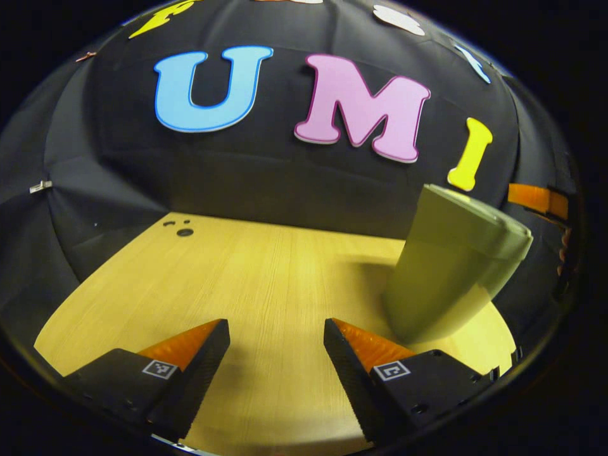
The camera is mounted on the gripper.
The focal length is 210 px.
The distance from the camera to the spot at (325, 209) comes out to 61cm.
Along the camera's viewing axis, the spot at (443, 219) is 25cm out.
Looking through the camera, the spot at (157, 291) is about 32cm away.
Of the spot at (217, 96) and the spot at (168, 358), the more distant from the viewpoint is the spot at (217, 96).
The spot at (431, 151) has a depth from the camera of 47cm.
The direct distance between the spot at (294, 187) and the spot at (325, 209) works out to 12cm.
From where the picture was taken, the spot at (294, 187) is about 57cm away.
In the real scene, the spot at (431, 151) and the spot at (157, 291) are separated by 81cm, point to point.
